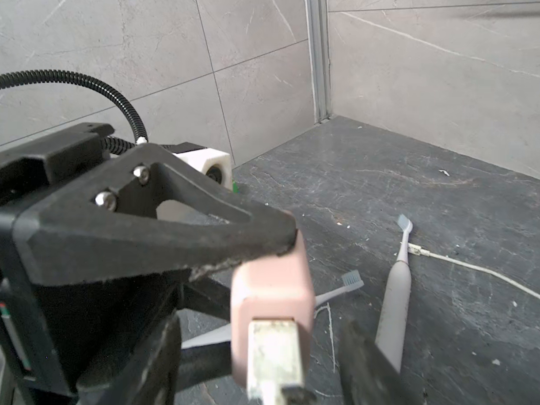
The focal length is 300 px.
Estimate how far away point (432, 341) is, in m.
0.29
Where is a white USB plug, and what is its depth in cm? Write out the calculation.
Pixel: (274, 350)
Opposite edges: (247, 371), (304, 373)
Size in pixels = sqrt((304 - 247)**2 + (373 - 371)**2) = 57 px
Real size ~ 1.5 cm
Distance from the camera = focal length * real size / size in pixels = 300 * 1.5 / 57 = 7.9 cm
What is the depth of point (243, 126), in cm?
71.2
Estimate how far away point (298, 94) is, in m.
0.78
